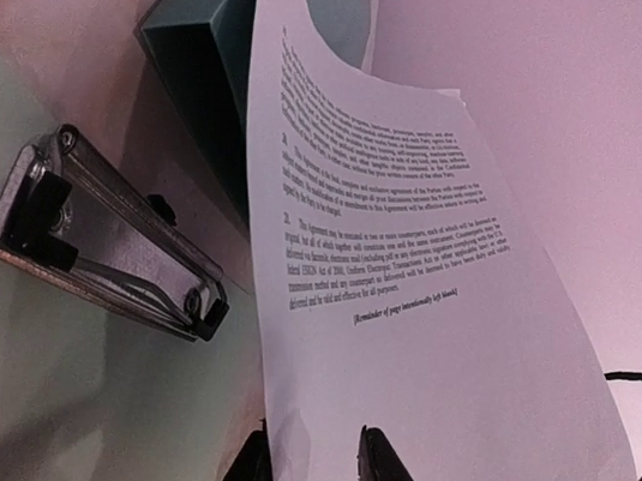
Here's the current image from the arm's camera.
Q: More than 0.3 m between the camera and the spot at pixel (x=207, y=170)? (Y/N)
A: N
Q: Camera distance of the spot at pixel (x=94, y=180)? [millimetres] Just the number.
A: 81
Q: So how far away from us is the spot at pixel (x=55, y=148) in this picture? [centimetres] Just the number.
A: 6.8
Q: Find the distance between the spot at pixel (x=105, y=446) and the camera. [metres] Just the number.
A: 0.100
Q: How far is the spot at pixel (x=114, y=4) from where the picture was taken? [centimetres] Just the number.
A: 8.1
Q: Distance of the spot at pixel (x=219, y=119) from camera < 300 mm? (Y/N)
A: Y
